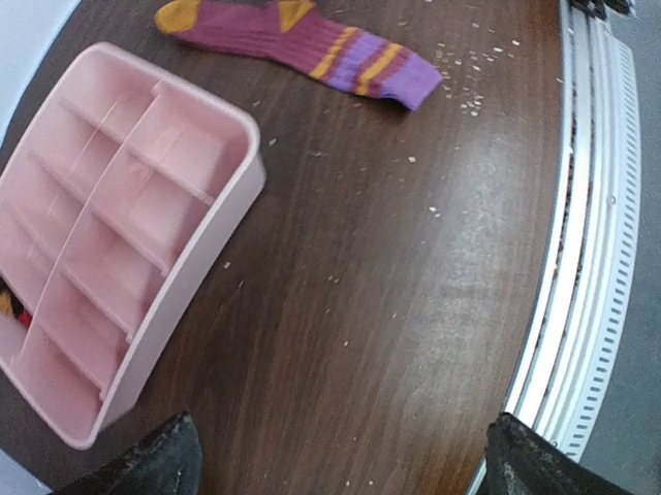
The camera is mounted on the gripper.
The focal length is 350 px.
Q: Would pushing the sock at column 285, row 31 toward the gripper mean moving it leftward in the camera's view?
A: No.
Q: If you faced the camera, which of your ears, right or left, would be farther from the pink tray at column 134, row 174?
A: Left.
Q: For someone behind the camera facing the same way, is the pink tray at column 134, row 174 on their right-hand side?
A: No.
